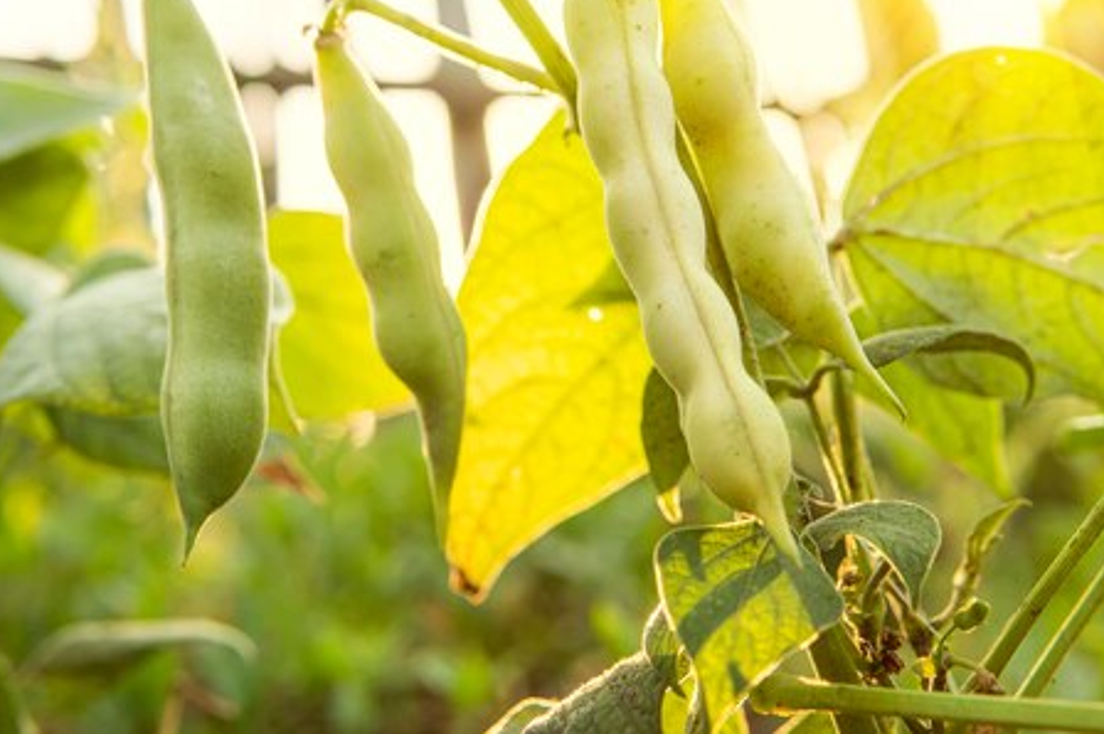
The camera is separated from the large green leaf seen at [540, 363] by 47.2 cm.
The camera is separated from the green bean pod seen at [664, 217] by 36.6 cm.
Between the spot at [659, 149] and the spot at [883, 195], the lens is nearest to the spot at [659, 149].
